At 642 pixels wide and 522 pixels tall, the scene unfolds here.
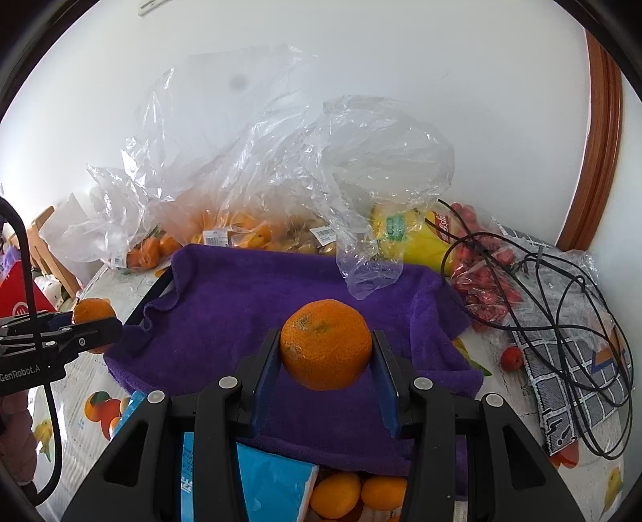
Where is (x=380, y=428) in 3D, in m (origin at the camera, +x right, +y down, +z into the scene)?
(0.045, 0.126, 0.170)

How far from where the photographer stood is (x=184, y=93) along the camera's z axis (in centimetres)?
16.3

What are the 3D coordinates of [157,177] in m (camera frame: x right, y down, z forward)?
(-0.116, -0.066, 0.132)

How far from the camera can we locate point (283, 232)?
0.318m

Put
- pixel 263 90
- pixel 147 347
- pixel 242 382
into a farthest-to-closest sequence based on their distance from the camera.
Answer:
pixel 147 347 → pixel 263 90 → pixel 242 382

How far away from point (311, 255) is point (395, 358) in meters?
0.208

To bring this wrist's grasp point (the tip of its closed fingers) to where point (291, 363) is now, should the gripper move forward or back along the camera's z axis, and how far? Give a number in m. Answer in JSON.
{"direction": "back", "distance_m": 0.032}

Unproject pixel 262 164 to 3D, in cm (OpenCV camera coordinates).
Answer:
(-6.4, -11.1, 22.8)

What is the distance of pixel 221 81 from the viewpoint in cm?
17.4

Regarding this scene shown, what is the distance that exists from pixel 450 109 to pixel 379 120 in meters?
0.264

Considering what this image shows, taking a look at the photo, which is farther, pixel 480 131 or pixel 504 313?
pixel 480 131

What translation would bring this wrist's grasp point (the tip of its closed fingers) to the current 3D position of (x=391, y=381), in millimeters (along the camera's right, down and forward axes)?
(22, 1, -51)

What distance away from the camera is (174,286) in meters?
0.288

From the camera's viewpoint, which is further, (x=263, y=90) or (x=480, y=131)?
(x=480, y=131)

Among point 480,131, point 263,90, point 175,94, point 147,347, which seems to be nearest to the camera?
point 175,94

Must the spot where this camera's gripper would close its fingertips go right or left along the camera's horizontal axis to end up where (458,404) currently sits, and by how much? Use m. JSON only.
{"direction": "right", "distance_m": 0.044}

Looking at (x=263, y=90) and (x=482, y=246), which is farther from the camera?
(x=482, y=246)

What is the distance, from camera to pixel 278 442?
0.141m

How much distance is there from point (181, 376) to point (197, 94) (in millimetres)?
283

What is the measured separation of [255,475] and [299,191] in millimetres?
247

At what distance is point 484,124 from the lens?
269mm

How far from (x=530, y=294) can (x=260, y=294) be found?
12.92 inches

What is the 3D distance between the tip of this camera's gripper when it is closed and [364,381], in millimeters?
101

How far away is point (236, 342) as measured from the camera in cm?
23.9

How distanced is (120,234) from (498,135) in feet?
1.877

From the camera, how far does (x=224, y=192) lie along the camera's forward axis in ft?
0.854

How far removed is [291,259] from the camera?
0.292 metres
